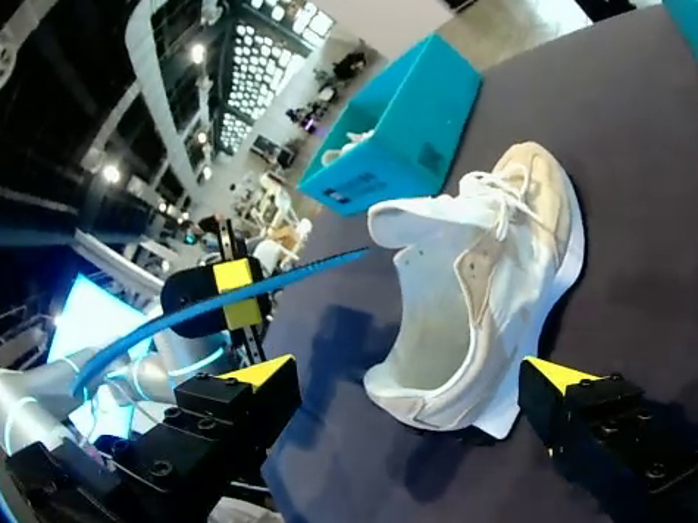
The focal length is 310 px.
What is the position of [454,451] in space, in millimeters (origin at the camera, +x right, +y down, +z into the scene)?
(90, 181, 239)

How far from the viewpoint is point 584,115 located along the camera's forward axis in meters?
0.257

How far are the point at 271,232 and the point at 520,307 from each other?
2610 mm

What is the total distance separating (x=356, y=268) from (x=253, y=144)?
23.991 ft

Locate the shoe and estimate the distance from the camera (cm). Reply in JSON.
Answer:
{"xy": [484, 278], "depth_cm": 18.4}

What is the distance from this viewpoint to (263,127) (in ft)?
22.472

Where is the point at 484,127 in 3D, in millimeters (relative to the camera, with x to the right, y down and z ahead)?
(210, -218, 428)

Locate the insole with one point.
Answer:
(284, 279)

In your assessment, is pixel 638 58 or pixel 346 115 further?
pixel 346 115

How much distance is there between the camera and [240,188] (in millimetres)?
6946

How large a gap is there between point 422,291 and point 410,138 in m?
0.275

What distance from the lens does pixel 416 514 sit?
231 millimetres

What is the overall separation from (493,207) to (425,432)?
23.3 cm

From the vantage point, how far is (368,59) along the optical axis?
5.502 m

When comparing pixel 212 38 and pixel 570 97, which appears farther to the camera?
pixel 212 38

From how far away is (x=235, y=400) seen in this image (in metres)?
0.073

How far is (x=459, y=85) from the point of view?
0.469 m

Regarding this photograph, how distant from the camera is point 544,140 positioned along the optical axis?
30.4cm
